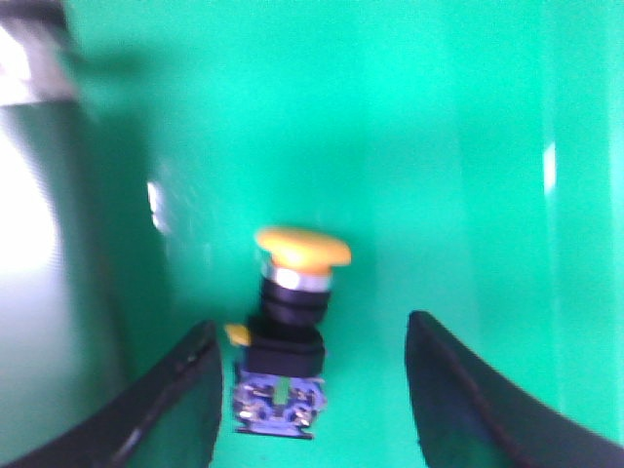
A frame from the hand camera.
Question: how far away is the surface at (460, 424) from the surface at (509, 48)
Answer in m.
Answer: 0.182 meters

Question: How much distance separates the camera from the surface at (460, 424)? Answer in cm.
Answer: 8.2 centimeters

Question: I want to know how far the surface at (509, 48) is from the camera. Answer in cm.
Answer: 21.2 centimeters

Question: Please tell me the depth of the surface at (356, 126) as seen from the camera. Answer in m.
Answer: 0.206 meters

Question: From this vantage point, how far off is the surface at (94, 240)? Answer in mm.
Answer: 138 millimeters

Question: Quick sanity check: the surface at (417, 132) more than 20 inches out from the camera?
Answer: no

